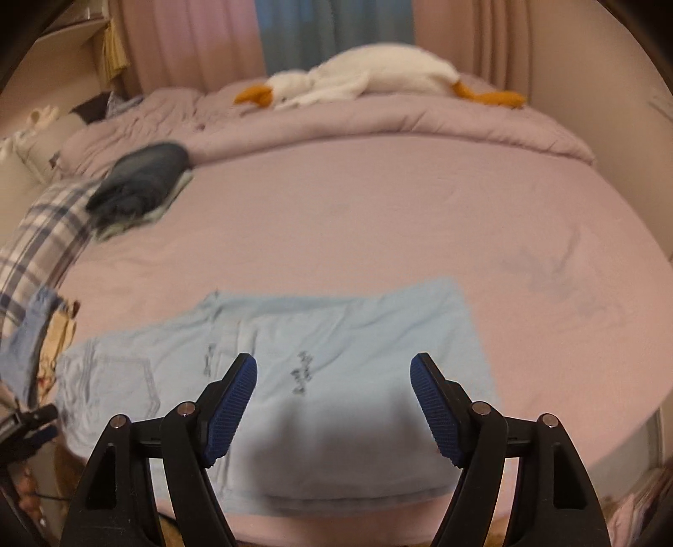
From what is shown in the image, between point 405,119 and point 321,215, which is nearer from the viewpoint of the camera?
point 321,215

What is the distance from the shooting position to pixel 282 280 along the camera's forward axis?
273mm

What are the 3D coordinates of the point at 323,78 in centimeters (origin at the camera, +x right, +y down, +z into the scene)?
(-3.6, -65.9, 62.0)

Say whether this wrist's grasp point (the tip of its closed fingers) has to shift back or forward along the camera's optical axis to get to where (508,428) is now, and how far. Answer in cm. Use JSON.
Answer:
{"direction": "back", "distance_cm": 6.8}

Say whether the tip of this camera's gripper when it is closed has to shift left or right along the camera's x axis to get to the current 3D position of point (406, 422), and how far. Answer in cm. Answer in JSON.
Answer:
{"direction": "right", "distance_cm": 5.2}

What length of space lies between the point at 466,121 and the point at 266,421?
69.2 centimetres

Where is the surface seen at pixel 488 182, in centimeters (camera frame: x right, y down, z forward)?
(26.6, -18.2, 36.6)

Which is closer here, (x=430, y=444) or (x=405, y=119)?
(x=430, y=444)

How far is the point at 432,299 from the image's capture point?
9.23 inches

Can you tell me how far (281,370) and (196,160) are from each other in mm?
587

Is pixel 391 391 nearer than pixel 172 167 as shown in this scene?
Yes

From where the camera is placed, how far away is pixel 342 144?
507 mm

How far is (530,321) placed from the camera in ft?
0.667

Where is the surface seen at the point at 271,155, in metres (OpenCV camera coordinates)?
(-0.142, -0.295, 0.514)

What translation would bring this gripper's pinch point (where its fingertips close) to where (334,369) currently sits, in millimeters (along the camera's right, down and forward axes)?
(-2, 29, 75)

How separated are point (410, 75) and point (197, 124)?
666mm

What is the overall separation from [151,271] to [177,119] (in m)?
0.876

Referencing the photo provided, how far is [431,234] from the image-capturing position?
0.966ft

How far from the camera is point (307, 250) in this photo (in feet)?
0.978

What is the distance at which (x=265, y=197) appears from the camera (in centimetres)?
39.4

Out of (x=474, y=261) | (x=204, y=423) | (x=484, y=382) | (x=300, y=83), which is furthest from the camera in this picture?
(x=300, y=83)

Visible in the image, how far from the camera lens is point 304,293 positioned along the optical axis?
0.841 ft

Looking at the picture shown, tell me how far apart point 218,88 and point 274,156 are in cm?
102.4

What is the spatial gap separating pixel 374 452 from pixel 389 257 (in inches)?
7.66

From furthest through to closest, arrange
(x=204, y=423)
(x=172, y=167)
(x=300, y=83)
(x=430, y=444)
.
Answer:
1. (x=300, y=83)
2. (x=172, y=167)
3. (x=430, y=444)
4. (x=204, y=423)

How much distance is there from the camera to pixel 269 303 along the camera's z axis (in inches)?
9.97

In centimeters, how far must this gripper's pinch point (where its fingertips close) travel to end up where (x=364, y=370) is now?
8.0
